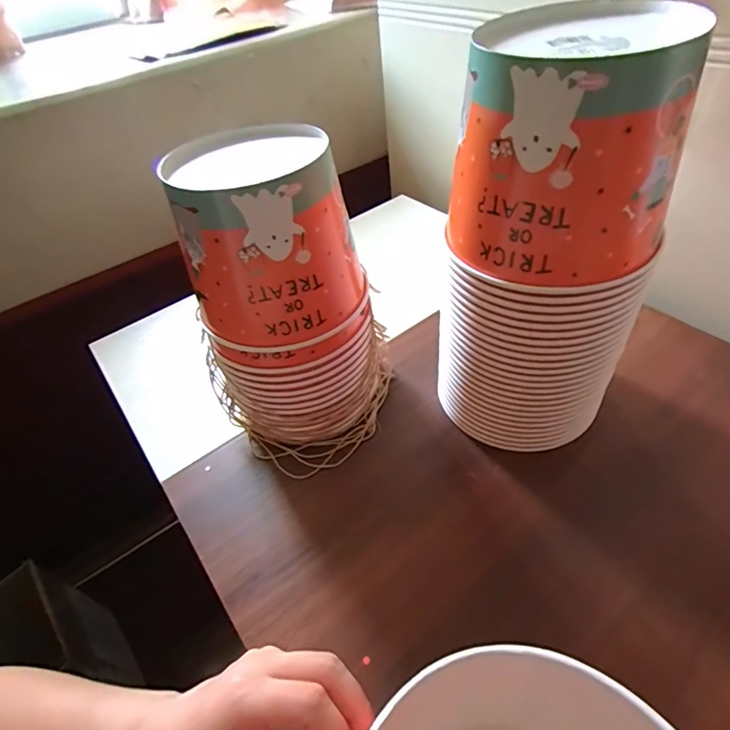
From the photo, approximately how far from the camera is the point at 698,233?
1.764 feet

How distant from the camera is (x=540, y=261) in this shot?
12.07 inches

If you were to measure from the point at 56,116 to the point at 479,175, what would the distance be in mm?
714

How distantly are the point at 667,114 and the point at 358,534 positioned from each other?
1.212 feet

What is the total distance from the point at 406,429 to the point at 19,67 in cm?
110.2

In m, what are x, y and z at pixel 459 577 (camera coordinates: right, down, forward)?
(0.077, 0.173, 0.374)

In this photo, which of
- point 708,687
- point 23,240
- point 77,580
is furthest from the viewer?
point 77,580

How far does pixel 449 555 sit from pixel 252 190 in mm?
324

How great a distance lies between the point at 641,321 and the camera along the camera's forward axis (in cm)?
55.8

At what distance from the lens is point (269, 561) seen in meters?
0.396

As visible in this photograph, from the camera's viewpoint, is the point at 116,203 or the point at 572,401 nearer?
the point at 572,401

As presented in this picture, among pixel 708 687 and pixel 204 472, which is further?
pixel 204 472

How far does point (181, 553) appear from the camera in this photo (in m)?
1.344

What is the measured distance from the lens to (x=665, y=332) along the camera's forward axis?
1.789 ft

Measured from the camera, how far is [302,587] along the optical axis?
381 millimetres

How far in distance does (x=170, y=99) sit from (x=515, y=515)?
0.878 metres

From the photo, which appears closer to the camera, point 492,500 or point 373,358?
point 492,500

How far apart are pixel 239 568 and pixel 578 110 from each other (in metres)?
0.411

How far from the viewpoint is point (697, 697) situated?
305 mm

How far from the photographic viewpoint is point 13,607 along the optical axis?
904 millimetres

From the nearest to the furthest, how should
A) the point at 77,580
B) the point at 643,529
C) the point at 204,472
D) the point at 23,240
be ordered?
the point at 643,529, the point at 204,472, the point at 23,240, the point at 77,580

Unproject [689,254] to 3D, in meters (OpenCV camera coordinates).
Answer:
(0.391, -0.133, 0.552)

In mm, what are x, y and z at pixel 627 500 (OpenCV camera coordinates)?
(233, 120, 406)
